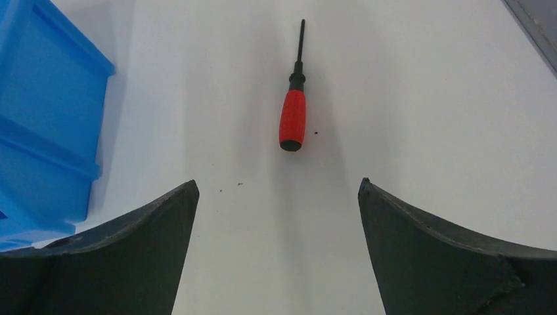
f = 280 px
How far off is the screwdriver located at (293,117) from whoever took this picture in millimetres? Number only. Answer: 247
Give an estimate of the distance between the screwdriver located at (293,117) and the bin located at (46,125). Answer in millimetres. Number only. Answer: 211
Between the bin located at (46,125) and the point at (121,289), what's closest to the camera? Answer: point at (121,289)
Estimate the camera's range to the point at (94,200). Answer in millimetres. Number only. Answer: 274
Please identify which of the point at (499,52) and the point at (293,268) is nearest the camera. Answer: point at (293,268)
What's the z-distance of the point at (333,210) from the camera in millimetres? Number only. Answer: 229
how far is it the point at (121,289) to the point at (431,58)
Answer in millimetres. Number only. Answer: 303
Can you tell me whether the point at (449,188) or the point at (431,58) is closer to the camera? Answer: point at (449,188)
